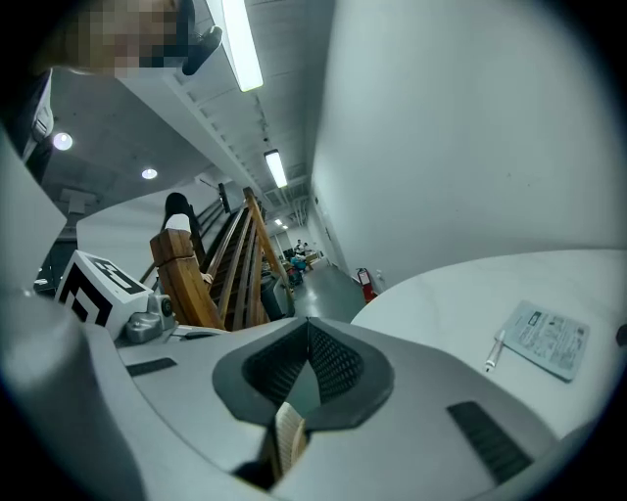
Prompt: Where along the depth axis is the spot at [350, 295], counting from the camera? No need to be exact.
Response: Approximately 237 centimetres.

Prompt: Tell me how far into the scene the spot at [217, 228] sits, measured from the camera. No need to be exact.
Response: 349 centimetres from the camera.

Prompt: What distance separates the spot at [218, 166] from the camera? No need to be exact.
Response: About 162 centimetres.

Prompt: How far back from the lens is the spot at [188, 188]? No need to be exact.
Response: About 273 centimetres from the camera.

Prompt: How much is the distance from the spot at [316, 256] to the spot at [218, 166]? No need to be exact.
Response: Roughly 366 centimetres.

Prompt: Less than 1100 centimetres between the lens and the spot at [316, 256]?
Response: yes

